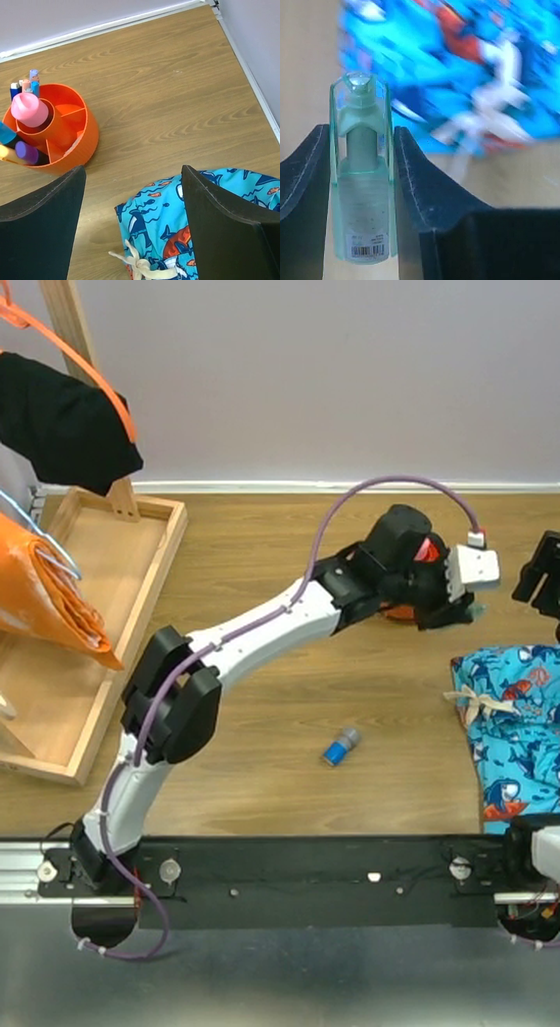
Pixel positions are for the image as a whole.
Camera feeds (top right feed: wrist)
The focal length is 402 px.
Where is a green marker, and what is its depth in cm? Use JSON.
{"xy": [363, 216], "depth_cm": 13.7}
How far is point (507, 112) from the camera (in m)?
0.303
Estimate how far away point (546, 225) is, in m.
0.033
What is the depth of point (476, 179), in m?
0.322
